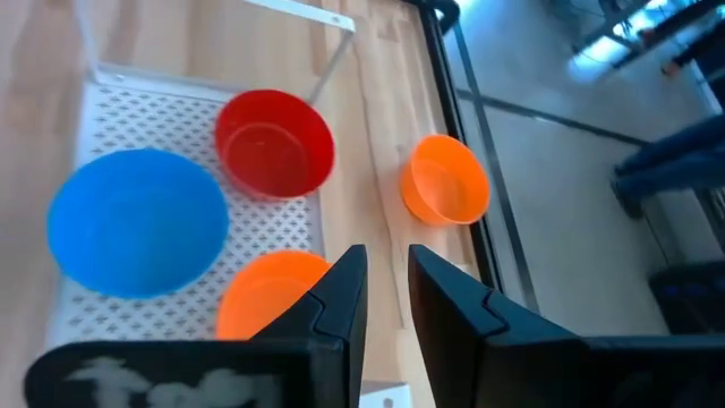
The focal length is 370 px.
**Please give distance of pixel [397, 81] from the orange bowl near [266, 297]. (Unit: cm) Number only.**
36.2

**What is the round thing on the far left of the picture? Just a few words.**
A blue bowl

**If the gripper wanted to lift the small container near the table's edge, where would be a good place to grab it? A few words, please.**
By its rim

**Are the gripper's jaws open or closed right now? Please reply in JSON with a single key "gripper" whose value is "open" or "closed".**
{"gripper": "open"}

